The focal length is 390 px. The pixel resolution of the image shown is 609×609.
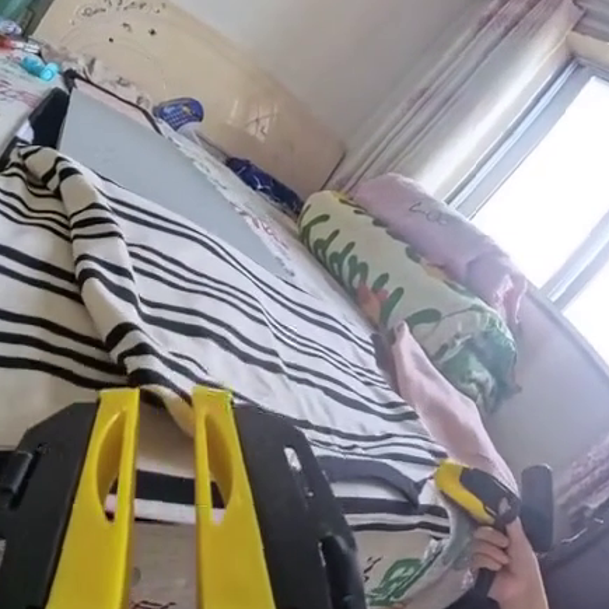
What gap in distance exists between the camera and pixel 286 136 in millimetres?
3583

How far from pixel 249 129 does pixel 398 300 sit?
2.321 meters

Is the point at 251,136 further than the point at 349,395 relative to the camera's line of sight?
Yes

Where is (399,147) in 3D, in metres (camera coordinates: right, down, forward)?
(0.862, -1.323, 3.339)

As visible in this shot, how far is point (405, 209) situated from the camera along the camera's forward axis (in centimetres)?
229.5

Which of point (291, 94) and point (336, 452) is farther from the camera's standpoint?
point (291, 94)

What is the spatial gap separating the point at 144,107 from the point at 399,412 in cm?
255.9

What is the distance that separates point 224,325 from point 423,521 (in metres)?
0.551

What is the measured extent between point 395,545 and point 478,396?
54.81 inches

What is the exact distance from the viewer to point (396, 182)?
2521mm

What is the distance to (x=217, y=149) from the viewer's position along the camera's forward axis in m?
3.247

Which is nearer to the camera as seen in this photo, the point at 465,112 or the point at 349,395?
the point at 349,395

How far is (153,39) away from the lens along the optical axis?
2.594 metres

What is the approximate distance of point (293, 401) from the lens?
511 millimetres

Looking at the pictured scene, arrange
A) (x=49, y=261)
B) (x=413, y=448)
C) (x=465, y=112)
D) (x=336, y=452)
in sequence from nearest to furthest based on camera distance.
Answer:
(x=49, y=261) → (x=336, y=452) → (x=413, y=448) → (x=465, y=112)

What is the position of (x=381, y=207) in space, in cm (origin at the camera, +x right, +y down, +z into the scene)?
(47.8, -57.8, 242.0)

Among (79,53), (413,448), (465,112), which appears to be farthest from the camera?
(465,112)

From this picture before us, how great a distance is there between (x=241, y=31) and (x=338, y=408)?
340.6 centimetres

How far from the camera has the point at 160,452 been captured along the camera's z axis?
27.2 centimetres

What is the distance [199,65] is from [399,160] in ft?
5.777

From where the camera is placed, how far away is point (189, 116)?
2.941 meters

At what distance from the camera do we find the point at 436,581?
2.883ft

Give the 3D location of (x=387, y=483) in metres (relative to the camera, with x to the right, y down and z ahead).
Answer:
(0.137, 0.258, 0.563)
